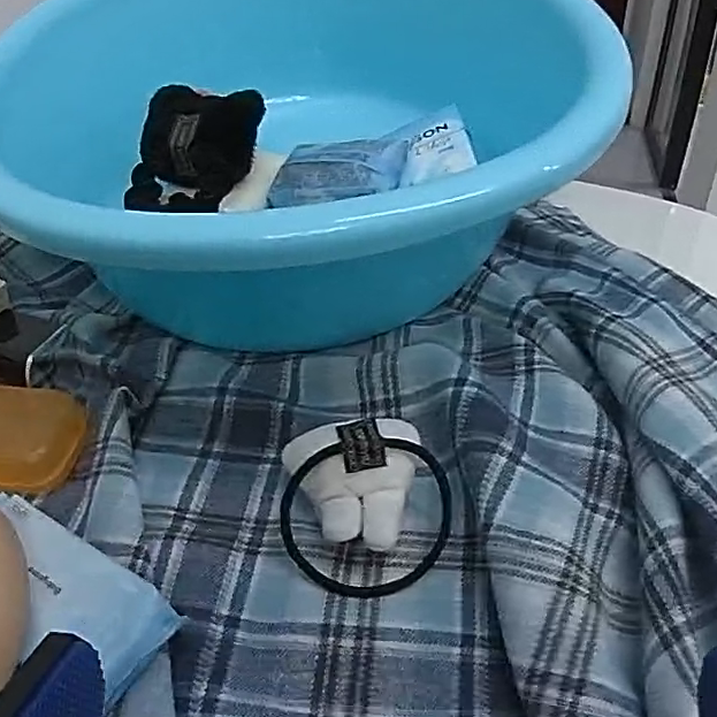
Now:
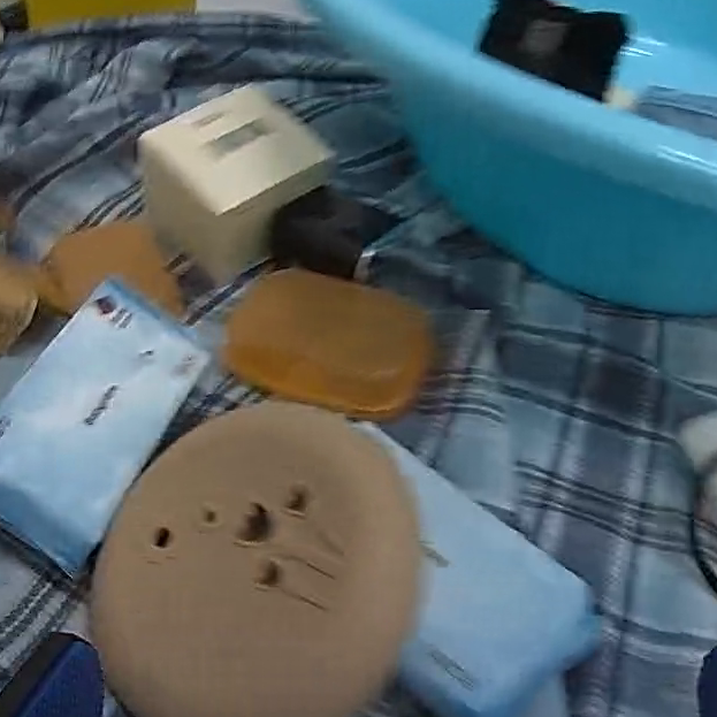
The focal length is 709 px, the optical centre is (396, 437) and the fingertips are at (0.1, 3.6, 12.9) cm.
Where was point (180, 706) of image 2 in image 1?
out of view
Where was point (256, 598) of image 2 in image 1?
out of view
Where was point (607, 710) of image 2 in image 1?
[208, 691]
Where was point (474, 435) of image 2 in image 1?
[109, 490]
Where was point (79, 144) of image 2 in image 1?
out of view
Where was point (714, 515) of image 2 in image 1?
[310, 517]
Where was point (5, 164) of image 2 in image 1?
out of view
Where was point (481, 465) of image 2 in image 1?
[112, 513]
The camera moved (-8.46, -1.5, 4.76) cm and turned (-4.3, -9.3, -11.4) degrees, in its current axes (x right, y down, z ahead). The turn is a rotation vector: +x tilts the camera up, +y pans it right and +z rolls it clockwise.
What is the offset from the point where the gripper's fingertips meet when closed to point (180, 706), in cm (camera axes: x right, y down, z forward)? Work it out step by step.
Match in image 1: out of view, so can't triangulate
Depth ≈ 13.4 cm
Right of the camera ≈ -4.5 cm
Down from the camera ≈ 5.6 cm
Offset = (right, down, depth) − fingertips = (-4.5, 5.6, 13.4) − (0.1, 3.6, 12.9) = (-4.6, 2.0, 0.5) cm
Between the fingers? no
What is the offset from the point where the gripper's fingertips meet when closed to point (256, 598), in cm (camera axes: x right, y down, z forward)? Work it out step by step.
Match in image 1: out of view, so can't triangulate
Depth ≈ 14.2 cm
Right of the camera = (x − centre x) × depth / focal length = (256 − 396) × 14.2 / 709 = -2.8 cm
Down from the camera = (y − centre y) × depth / focal length = (598 − 437) × 14.2 / 709 = 3.2 cm
Offset = (right, down, depth) − fingertips = (-2.8, 3.2, 14.2) − (0.1, 3.6, 12.9) = (-2.9, -0.4, 1.3) cm
Between the fingers? maybe
